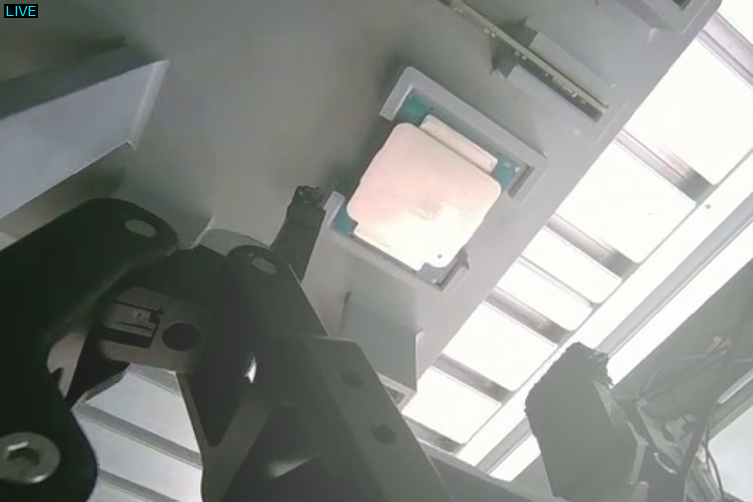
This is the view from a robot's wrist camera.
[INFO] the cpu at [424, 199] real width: 0.044 meters
